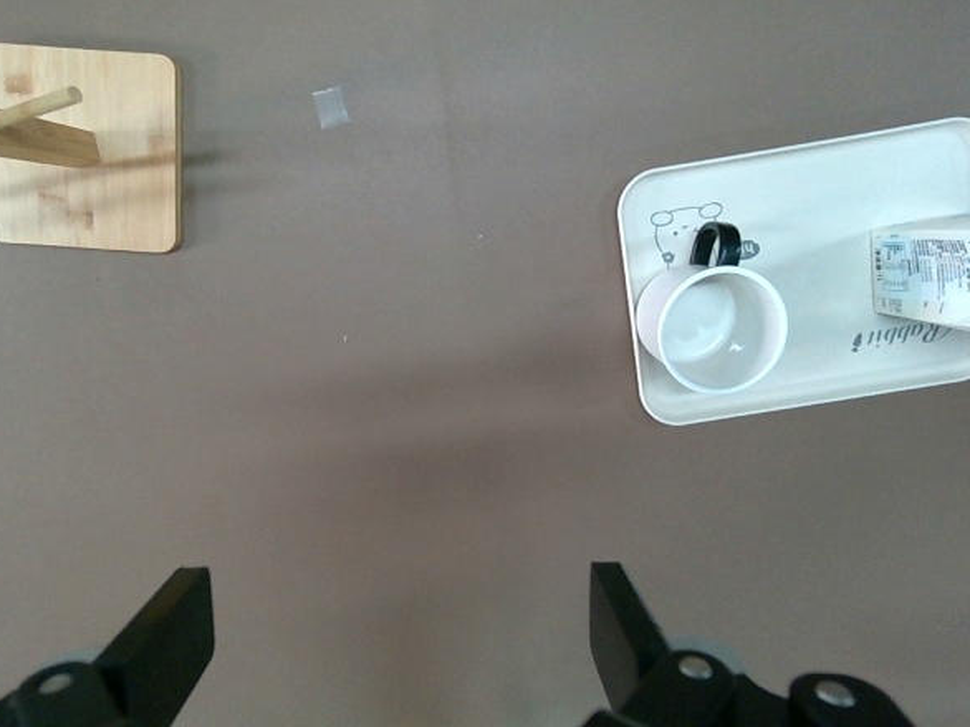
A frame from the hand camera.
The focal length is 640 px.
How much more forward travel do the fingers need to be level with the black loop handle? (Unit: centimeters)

About 34 centimeters

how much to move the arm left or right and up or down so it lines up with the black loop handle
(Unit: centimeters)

Right 22 centimeters, then up 11 centimeters

